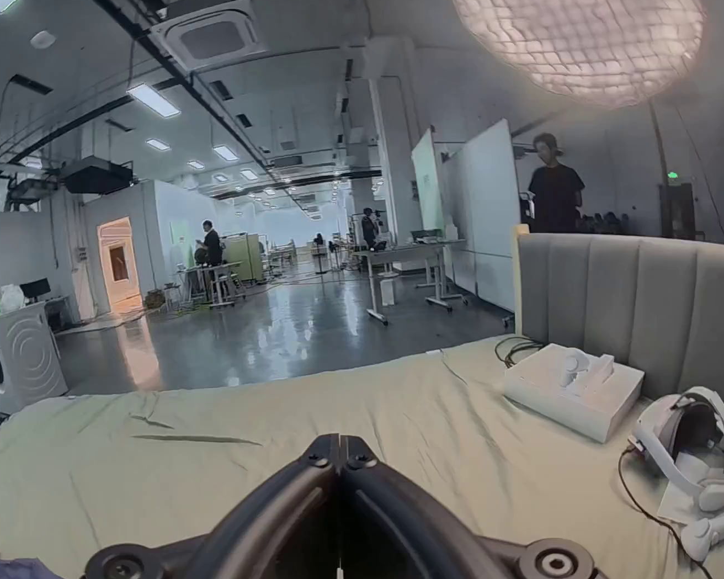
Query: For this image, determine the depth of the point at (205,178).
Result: approximately 697 cm
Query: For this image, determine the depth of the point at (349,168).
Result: approximately 722 cm
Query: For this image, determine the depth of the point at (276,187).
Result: approximately 681 cm
